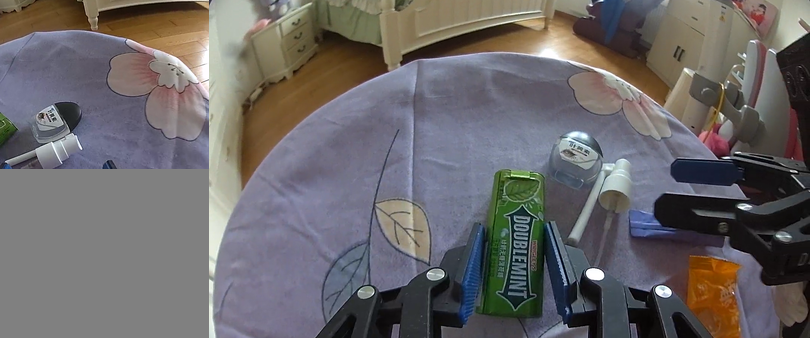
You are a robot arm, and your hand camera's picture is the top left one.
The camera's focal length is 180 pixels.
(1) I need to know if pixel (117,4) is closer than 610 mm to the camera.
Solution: Nope.
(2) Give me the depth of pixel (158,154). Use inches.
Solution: 5.6
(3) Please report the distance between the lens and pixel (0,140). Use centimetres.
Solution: 14.9
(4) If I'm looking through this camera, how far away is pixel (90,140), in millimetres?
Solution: 154
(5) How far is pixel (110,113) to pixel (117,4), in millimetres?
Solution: 1423
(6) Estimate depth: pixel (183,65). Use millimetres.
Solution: 209
